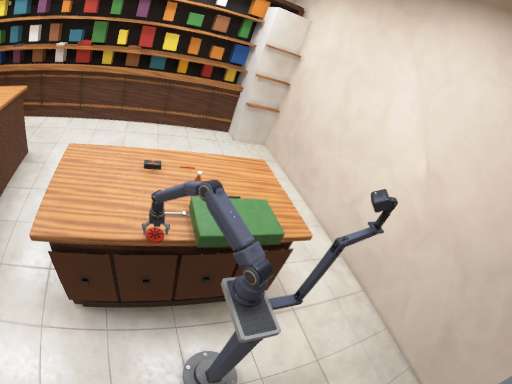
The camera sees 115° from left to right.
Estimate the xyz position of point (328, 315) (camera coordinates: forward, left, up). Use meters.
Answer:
(2.072, -0.656, -1.118)

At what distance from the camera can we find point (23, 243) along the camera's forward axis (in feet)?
5.008

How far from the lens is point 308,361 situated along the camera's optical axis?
165.2 cm

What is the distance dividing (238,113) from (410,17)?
3.035 meters

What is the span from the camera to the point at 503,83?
3.820 feet

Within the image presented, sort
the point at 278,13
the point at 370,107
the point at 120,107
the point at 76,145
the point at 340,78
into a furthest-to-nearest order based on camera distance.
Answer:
the point at 120,107, the point at 278,13, the point at 340,78, the point at 370,107, the point at 76,145

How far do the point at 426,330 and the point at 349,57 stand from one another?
10.122ft

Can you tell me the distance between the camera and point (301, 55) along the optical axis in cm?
363.0

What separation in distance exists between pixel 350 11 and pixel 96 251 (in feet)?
12.143

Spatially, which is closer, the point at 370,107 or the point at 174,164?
the point at 174,164

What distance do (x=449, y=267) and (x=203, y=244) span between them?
191.5 centimetres

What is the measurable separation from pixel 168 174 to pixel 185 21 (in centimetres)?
318.9

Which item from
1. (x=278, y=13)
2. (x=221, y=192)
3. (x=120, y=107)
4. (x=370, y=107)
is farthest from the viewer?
(x=120, y=107)

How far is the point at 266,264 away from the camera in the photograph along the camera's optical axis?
2.691 feet

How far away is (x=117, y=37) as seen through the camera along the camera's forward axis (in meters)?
3.132

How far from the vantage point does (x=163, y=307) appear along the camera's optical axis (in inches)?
66.20

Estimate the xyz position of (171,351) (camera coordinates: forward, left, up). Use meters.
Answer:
(1.431, 0.570, -1.075)

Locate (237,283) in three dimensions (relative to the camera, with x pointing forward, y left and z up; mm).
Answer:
(860, 65, -322)

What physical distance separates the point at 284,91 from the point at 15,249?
4.202m

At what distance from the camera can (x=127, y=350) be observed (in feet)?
4.316

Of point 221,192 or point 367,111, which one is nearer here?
point 221,192

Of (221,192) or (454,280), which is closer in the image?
(221,192)

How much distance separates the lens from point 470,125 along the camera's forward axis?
1486 millimetres
